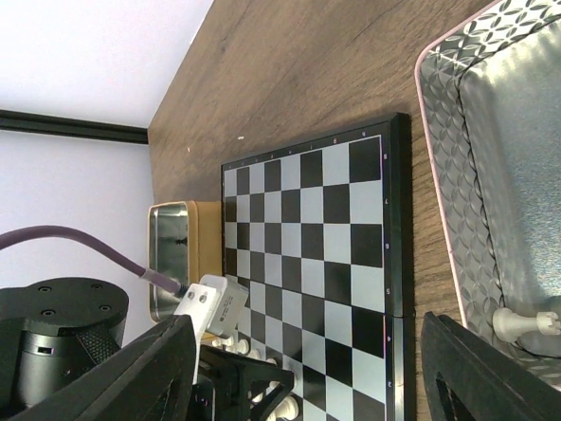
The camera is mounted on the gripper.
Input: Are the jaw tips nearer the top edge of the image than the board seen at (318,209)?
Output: no
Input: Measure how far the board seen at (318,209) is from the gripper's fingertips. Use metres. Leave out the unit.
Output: 0.23
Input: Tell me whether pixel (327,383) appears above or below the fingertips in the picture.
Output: below
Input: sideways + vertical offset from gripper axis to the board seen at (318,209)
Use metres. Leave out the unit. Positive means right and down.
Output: [0.01, 0.07]
